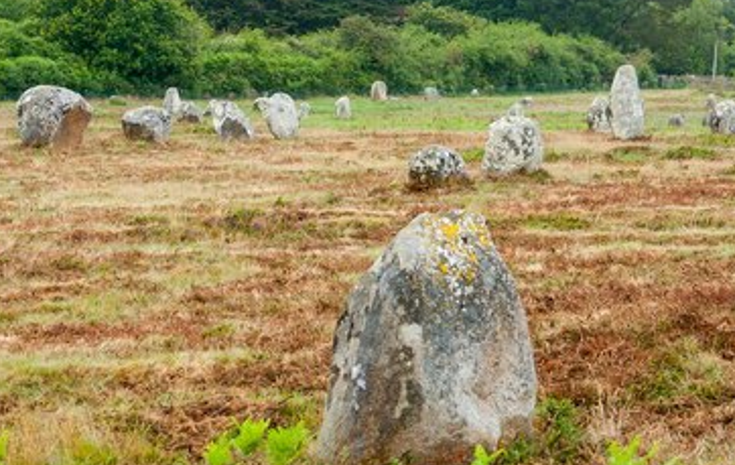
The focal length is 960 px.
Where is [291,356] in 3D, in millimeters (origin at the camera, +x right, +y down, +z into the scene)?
(-739, 1204, 9339)

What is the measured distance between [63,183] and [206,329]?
1299 centimetres

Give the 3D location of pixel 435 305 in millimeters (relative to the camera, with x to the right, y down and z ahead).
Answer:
(444, 477, 6251)

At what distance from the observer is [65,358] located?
30.7 feet

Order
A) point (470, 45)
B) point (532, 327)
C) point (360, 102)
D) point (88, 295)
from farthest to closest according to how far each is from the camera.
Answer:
point (470, 45) > point (360, 102) > point (88, 295) > point (532, 327)

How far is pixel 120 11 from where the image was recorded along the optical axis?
166 feet

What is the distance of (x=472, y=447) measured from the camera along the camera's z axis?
6.13 meters

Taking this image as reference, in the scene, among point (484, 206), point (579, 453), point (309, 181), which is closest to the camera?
point (579, 453)

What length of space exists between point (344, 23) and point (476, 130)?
31614 mm

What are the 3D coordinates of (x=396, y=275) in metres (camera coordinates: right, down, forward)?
(0.19, 0.28, 6.32)

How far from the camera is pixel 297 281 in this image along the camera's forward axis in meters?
12.7

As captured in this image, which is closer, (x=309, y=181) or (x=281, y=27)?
(x=309, y=181)

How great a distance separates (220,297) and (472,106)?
42516mm

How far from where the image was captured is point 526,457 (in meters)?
6.25

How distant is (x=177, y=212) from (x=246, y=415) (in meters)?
10.9

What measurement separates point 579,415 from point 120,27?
155 ft

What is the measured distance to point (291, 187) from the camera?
21496 mm

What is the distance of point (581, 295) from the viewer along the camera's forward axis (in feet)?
37.6

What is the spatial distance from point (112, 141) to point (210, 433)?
1033 inches

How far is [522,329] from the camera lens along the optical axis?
675 centimetres

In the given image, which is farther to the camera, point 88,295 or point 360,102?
point 360,102

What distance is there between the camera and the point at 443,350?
622 centimetres
